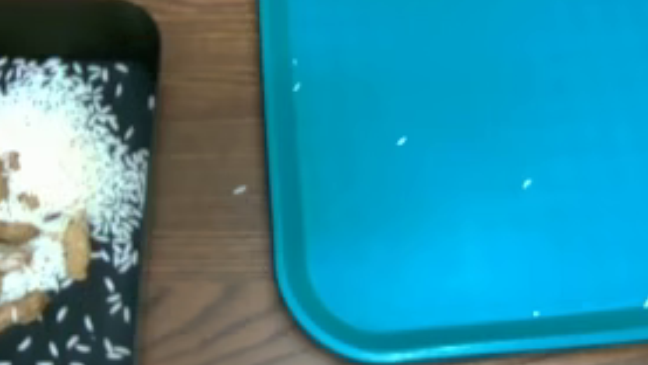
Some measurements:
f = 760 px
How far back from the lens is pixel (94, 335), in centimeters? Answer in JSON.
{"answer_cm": 33.9}
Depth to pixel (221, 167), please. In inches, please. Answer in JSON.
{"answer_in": 14.6}
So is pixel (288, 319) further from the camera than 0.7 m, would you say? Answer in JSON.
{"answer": false}
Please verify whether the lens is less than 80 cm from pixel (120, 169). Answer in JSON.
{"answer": true}
